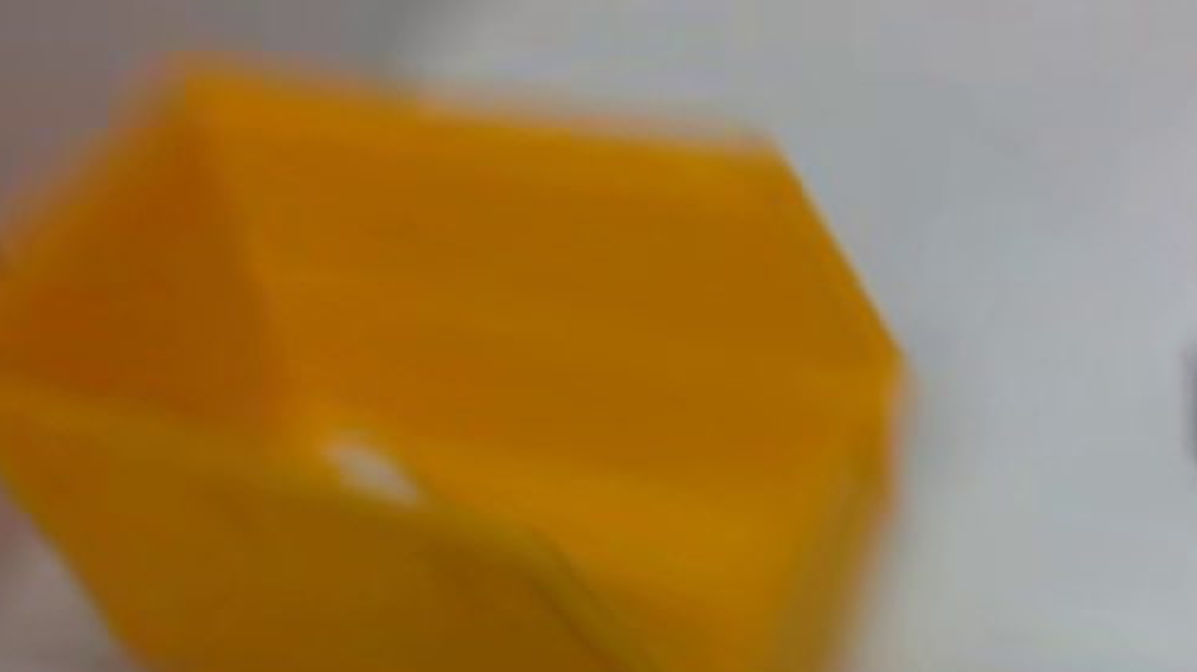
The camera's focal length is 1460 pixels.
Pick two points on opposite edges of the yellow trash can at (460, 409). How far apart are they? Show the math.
Physical size ~ 24.2 cm
Endpoints: (5, 240), (860, 559)
Size in pixels = sqrt((860 - 5)**2 + (559 - 240)**2) = 913 px
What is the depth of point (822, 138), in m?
0.581
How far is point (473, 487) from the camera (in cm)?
47.4
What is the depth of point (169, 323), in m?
0.434
